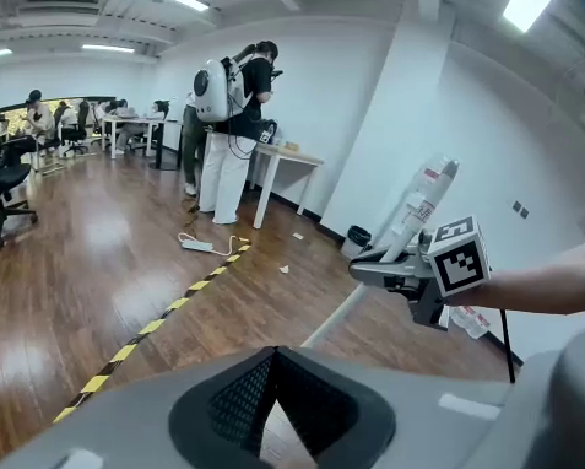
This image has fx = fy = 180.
<question>Is it the spot at <276, 329> or the spot at <390, 211> that's farther from the camera? Answer in a sentence.</question>
<answer>The spot at <390, 211> is deeper.</answer>
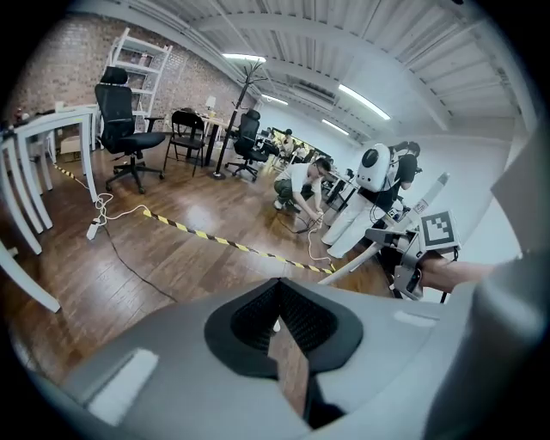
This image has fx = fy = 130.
<question>Is it the spot at <332, 143> or the spot at <323, 192> that's farther from the camera? Answer in a sentence.</question>
<answer>The spot at <332, 143> is deeper.</answer>
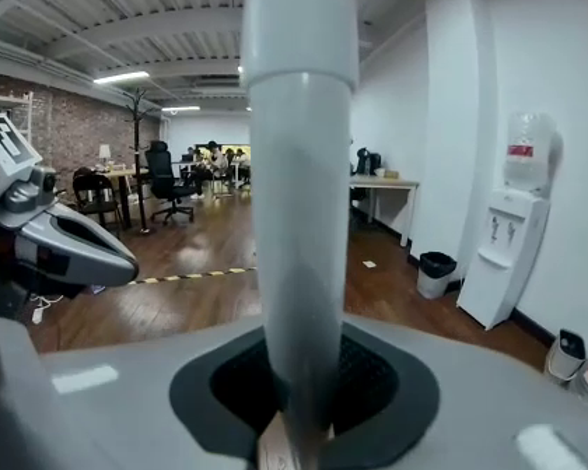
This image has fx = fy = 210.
<question>Is it the spot at <184, 244> or the spot at <391, 267> that's farther from the camera? Answer in a sentence.</question>
<answer>The spot at <184, 244> is deeper.</answer>
